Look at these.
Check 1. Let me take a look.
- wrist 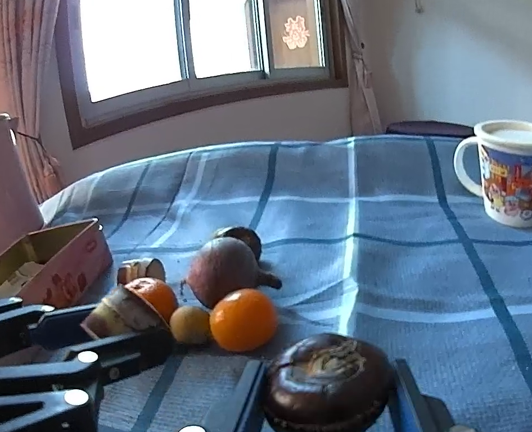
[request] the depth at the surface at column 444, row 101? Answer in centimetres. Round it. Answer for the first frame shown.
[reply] 220 centimeters.
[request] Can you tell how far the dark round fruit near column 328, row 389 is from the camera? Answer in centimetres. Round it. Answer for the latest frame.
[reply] 9 centimeters.
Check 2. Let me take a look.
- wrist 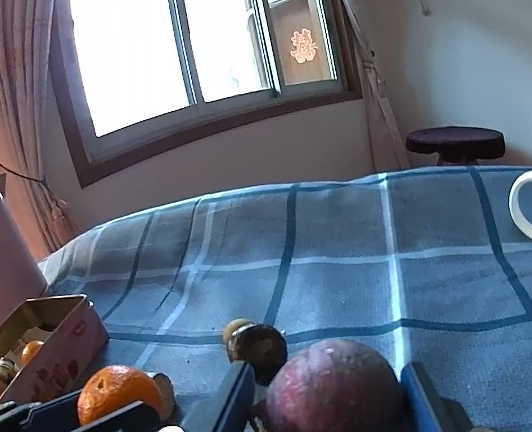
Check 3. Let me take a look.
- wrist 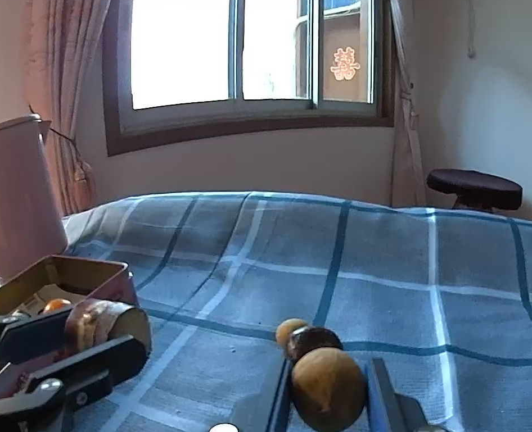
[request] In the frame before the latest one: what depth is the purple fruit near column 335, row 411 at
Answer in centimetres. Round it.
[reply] 8 centimeters.
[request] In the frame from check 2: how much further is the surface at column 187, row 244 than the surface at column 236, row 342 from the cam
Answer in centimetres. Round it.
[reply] 20 centimeters.
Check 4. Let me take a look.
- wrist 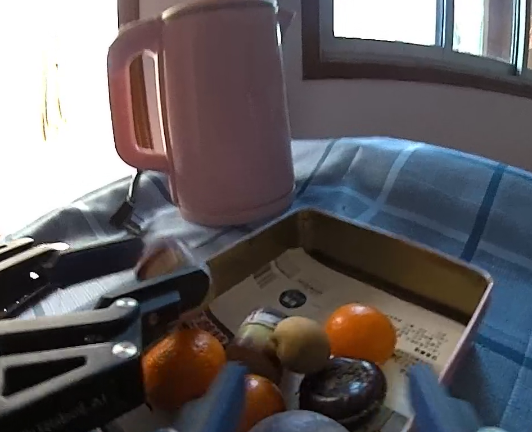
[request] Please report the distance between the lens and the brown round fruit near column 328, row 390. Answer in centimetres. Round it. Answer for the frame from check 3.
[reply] 9 centimeters.
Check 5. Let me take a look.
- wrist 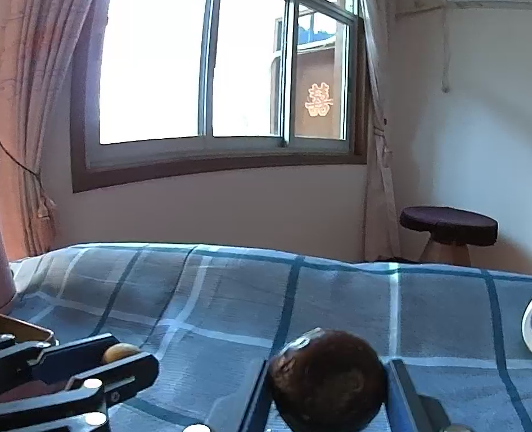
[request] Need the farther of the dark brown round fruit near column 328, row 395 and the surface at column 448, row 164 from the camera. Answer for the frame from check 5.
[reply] The surface at column 448, row 164.
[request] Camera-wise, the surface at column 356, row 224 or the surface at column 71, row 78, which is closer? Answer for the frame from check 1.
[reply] The surface at column 356, row 224.
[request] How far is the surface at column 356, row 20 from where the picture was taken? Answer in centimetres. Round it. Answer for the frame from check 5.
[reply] 211 centimeters.
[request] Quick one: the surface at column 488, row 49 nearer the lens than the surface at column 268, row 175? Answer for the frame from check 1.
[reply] Nope.
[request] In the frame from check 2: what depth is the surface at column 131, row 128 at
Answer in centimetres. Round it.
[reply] 134 centimeters.
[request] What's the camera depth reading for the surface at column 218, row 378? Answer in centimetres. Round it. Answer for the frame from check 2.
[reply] 22 centimeters.
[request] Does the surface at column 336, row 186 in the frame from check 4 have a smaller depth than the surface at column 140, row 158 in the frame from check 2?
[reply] Yep.
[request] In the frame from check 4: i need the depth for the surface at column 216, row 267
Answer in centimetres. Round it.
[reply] 22 centimeters.
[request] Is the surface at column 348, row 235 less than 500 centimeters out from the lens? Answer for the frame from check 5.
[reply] Yep.
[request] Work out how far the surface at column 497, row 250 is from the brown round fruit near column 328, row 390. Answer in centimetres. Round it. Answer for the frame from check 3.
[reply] 32 centimeters.
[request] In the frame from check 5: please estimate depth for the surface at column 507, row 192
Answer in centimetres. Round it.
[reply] 192 centimeters.
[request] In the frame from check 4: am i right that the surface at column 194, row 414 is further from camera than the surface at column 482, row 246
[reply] Nope.
